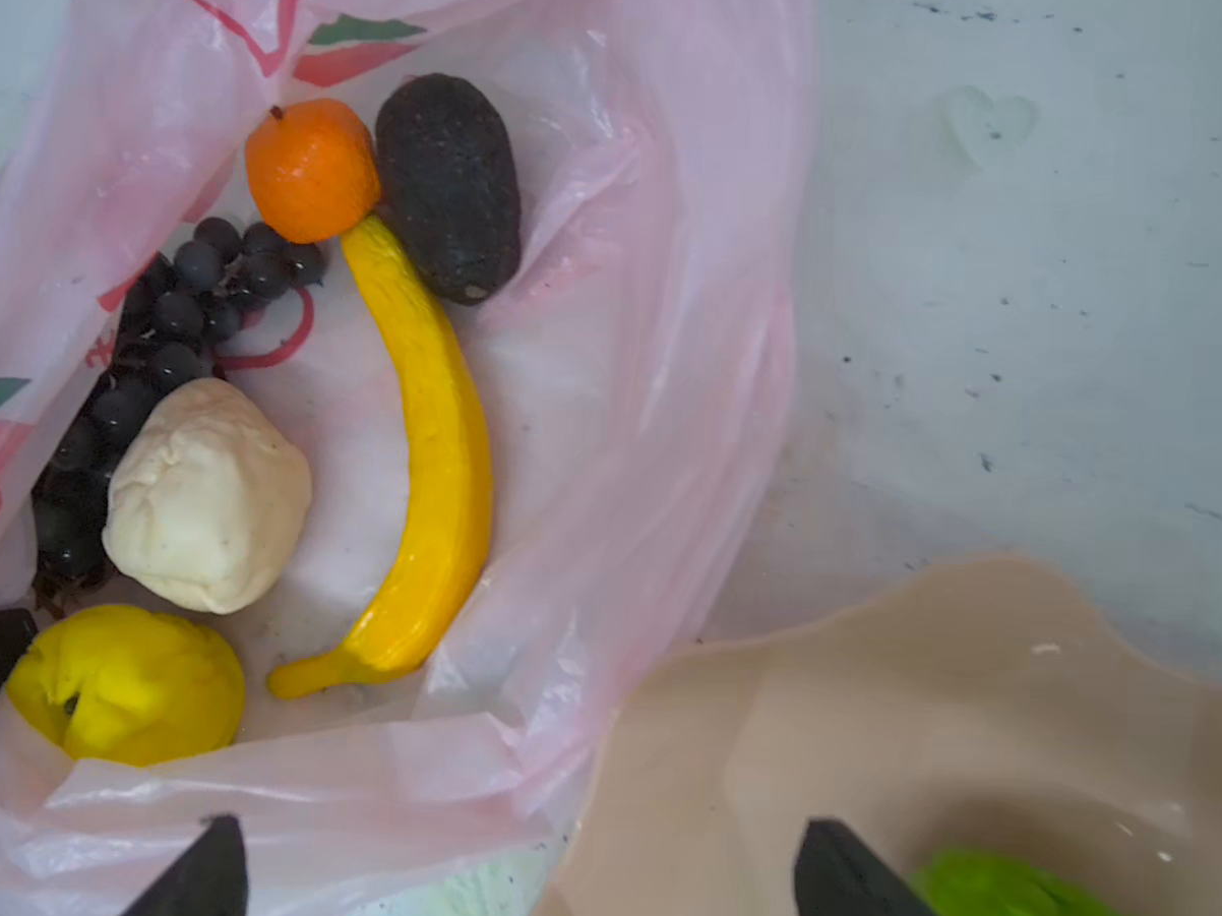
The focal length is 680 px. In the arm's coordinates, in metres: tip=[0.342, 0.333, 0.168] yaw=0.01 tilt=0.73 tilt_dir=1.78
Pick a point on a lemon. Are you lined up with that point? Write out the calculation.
Lemon: at (125, 681)
Where the gripper would land if lowered vertically: (579, 751)
Error right in the image: about -0.141 m
Error up in the image: about 0.017 m
Image right, in the arm's axes = (cos(yaw), sin(yaw)) = (cos(0.01), sin(0.01)) = (1.000, 0.010)
Image up, in the arm's axes = (-sin(yaw), cos(yaw)) = (-0.010, 1.000)
Move = error right * image right + error up * image up = -0.141 * (1.000, 0.010) + 0.017 * (-0.010, 1.000) = (-0.141, 0.016) m
Target = tip + move = (0.342, 0.333) + (-0.141, 0.016) = (0.201, 0.349) m
Length of the move = sqrt((-0.141)^2 + 0.016^2) = 0.142 m
Lined up (within 0.02 m)? 0.142 >= 0.02, so no
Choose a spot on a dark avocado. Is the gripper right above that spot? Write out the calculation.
Dark avocado: at (450, 202)
Where the gripper would land if lowered vertically: (579, 751)
Error right in the image: about -0.044 m
Error up in the image: about 0.176 m
Image right, in the arm's axes = (cos(yaw), sin(yaw)) = (cos(0.01), sin(0.01)) = (1.000, 0.010)
Image up, in the arm's axes = (-sin(yaw), cos(yaw)) = (-0.010, 1.000)
Move = error right * image right + error up * image up = -0.044 * (1.000, 0.010) + 0.176 * (-0.010, 1.000) = (-0.046, 0.176) m
Target = tip + move = (0.342, 0.333) + (-0.046, 0.176) = (0.296, 0.509) m
Length of the move = sqrt((-0.046)^2 + 0.176^2) = 0.182 m
Lined up (within 0.02 m)? 0.182 >= 0.02, so no
